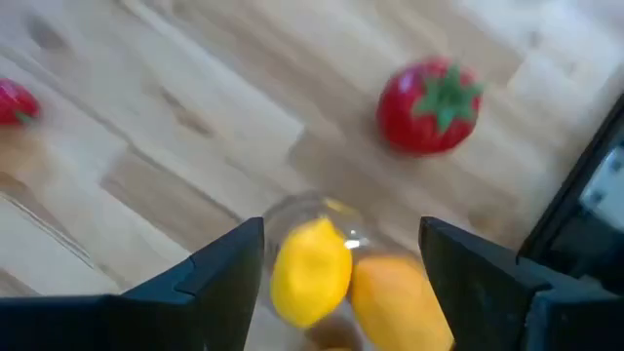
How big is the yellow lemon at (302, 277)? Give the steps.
True size ≈ 5.8 cm
Edges: (271, 298), (346, 248)
Apparent size = √((346 - 271)² + (298 - 248)²) = 90 px
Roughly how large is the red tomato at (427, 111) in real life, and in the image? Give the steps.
True size ≈ 6.3 cm
Edges: (407, 151), (451, 64)
Apparent size = √((451 - 407)² + (151 - 64)²) = 97 px
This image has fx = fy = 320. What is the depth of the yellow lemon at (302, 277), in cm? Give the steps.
Depth = focal length × true size / apparent size = 320 × 5.8 / 90 = 20.6 cm
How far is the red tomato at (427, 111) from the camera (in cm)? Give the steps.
Depth = focal length × true size / apparent size = 320 × 6.3 / 97 = 20.8 cm
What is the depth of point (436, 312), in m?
0.20
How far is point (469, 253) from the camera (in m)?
0.08
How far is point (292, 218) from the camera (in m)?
0.25
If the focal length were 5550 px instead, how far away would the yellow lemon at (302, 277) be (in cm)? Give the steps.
Depth = focal length × true size / apparent size = 5550 × 5.8 / 90 = 357.7 cm
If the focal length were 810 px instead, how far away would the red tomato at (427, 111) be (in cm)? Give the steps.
Depth = focal length × true size / apparent size = 810 × 6.3 / 97 = 52.6 cm
